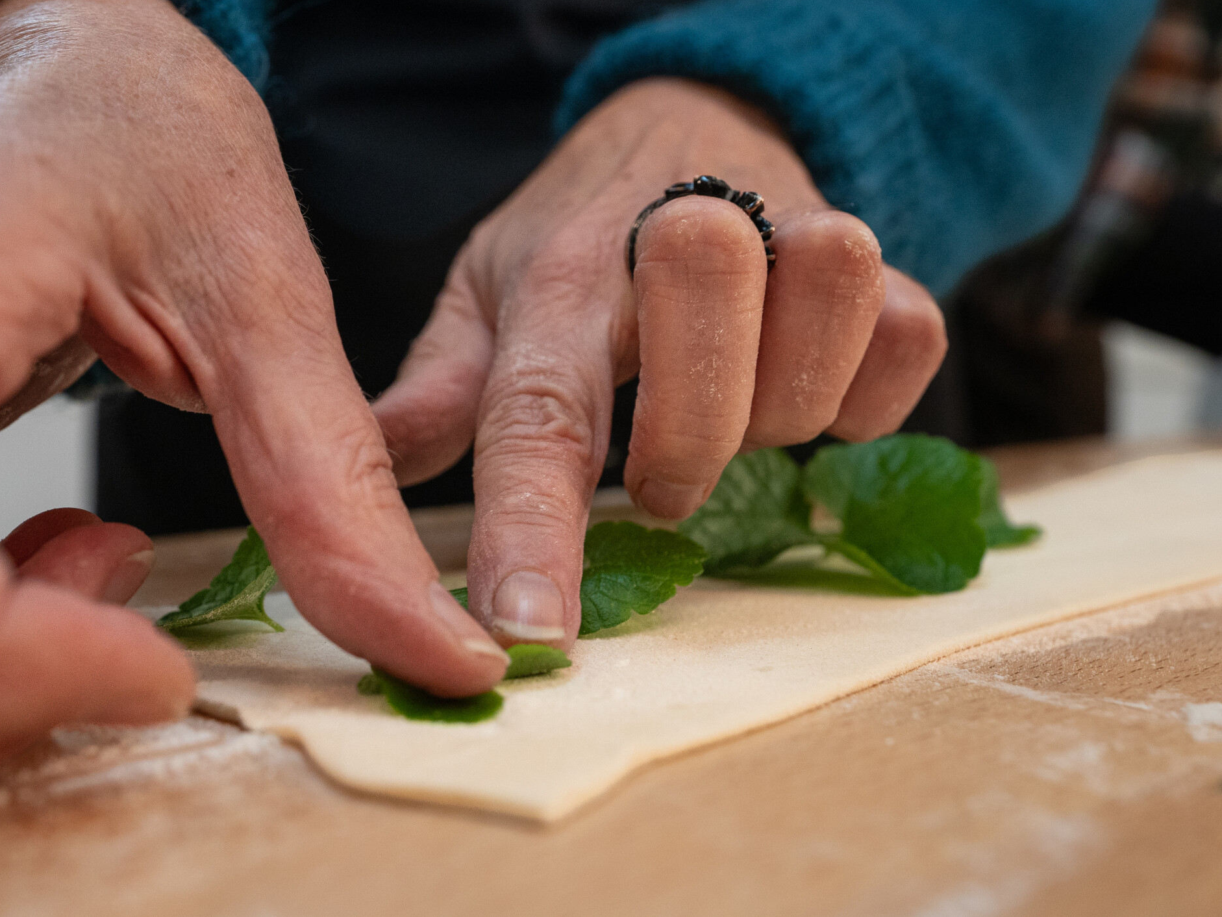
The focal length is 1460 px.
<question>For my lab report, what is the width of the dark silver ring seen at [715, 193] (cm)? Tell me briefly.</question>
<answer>Roughly 2.0 cm.</answer>
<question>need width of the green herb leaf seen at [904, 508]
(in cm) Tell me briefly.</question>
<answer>Roughly 3.4 cm.</answer>
